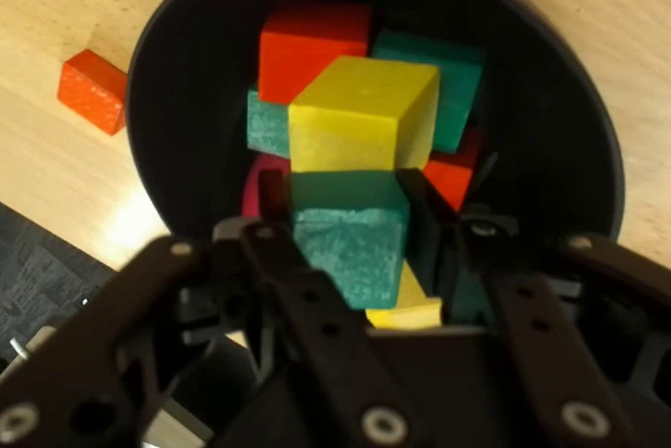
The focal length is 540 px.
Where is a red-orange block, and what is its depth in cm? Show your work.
Location: (92, 83)
Opposite edges: (80, 114), (113, 65)
Size in the image = sqrt((113 - 80)^2 + (114 - 65)^2) = 59 px
Actual size: about 3.1 cm
Depth = focal length * actual size / size in the image = 540 * 3.1 / 59 = 28.4 cm
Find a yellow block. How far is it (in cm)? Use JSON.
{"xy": [362, 113], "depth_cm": 15.2}
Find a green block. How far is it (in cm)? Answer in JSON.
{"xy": [457, 58], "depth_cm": 17.9}
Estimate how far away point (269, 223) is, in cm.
12.8
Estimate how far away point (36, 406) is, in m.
0.076
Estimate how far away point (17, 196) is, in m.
0.407
